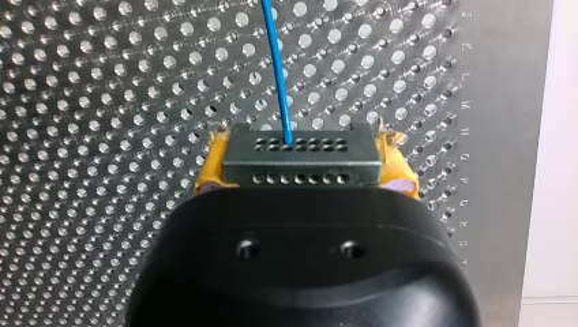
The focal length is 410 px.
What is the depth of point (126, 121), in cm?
32.7
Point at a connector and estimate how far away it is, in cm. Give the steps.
Location: (300, 153)
Edge pixels: (225, 154), (378, 154)
Size in pixels = 378 − 225 = 153 px
Physical size ≈ 4.3 cm
Depth = focal length × physical size / size in pixels = 410 × 4.3 / 153 = 11.5 cm
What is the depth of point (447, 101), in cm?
28.4
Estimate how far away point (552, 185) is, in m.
0.38
